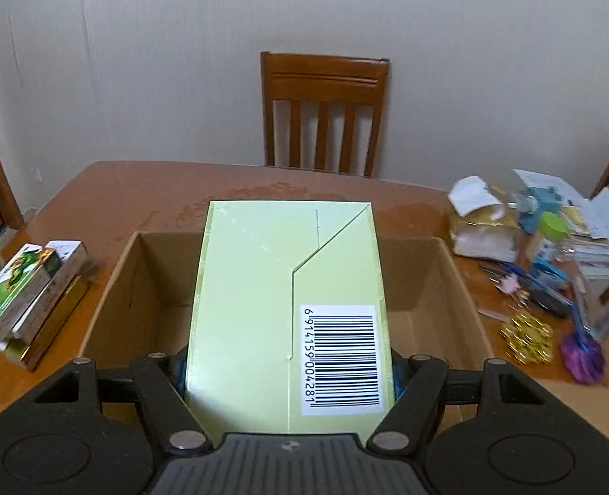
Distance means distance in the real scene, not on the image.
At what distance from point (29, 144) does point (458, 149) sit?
6.488 ft

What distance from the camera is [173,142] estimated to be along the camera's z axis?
121.5 centimetres

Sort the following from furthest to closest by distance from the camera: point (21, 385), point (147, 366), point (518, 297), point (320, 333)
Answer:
1. point (518, 297)
2. point (21, 385)
3. point (320, 333)
4. point (147, 366)

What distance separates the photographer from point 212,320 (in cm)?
10.6

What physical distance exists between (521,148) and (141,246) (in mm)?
1168

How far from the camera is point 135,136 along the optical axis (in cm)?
121.7

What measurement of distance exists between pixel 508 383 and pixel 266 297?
78 mm

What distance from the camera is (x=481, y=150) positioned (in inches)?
40.35

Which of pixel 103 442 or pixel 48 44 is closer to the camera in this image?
pixel 103 442

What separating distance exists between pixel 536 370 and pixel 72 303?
554 mm

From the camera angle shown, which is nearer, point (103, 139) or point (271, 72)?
point (271, 72)

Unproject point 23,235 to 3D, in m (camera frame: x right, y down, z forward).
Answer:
(-0.479, -0.027, 0.450)

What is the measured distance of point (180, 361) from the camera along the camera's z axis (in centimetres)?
10.1

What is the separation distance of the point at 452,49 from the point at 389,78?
22.2 cm

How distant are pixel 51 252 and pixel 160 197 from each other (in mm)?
247

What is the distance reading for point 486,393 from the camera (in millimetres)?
70

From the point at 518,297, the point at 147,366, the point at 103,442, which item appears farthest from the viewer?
the point at 518,297

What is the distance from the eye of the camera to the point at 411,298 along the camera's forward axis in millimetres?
336

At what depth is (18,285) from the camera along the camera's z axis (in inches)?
10.62

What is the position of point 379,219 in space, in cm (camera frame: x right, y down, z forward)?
(11.5, -4.3, 52.6)

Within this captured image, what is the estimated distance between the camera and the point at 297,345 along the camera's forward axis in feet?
0.338

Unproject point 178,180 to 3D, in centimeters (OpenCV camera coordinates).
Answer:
(-22.1, -12.0, 57.9)

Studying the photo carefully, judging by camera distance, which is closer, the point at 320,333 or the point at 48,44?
the point at 320,333
